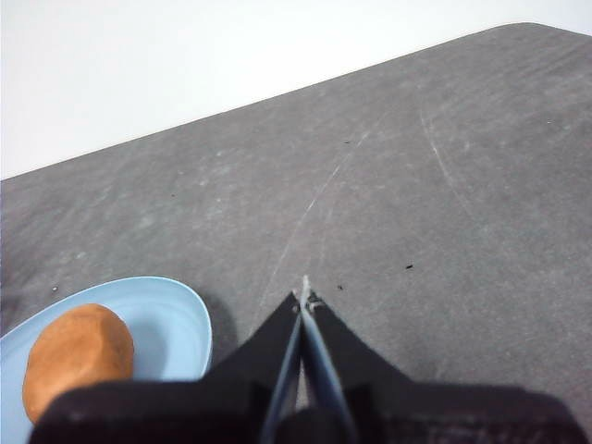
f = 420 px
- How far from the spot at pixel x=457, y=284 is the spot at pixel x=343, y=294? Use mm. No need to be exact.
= 79
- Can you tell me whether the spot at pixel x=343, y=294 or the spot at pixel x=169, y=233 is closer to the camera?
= spot at pixel x=343, y=294
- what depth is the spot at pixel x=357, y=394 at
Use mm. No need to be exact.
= 66
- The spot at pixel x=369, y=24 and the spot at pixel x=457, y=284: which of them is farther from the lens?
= spot at pixel x=369, y=24
